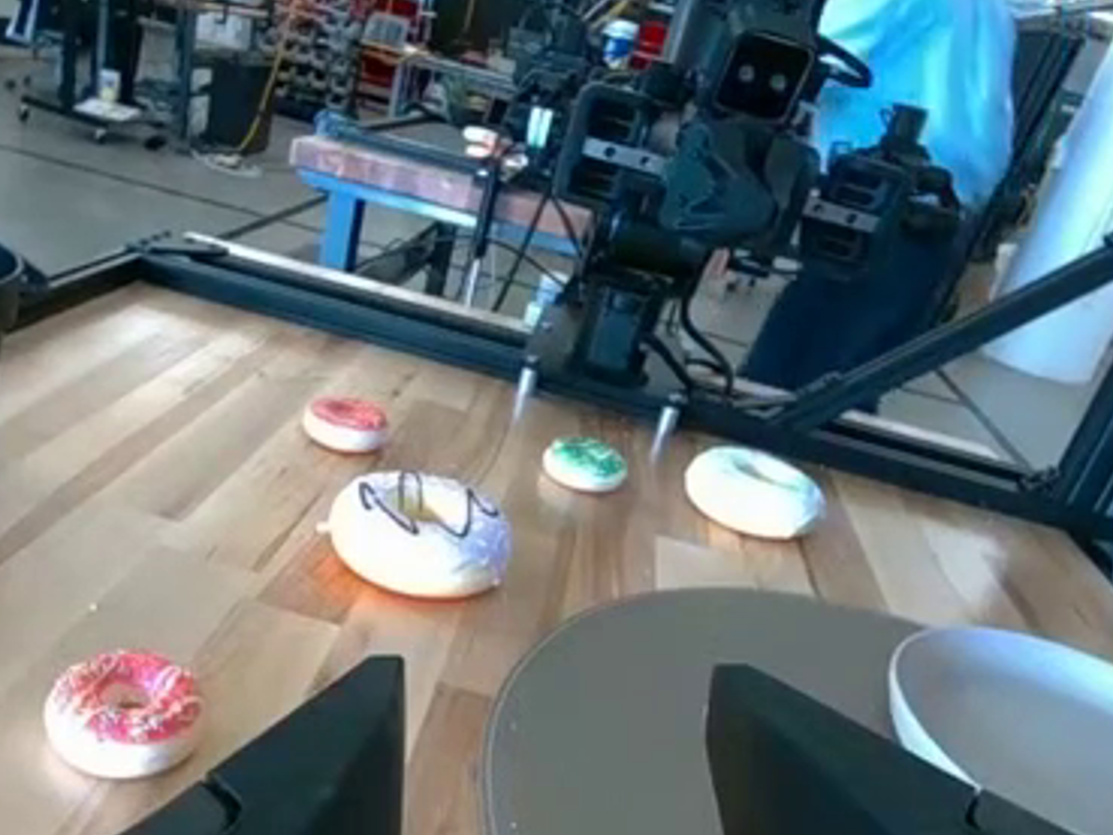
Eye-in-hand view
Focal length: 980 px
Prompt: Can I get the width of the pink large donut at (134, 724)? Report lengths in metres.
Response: About 0.045 metres.

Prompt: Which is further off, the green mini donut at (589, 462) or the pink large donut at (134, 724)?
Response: The green mini donut.

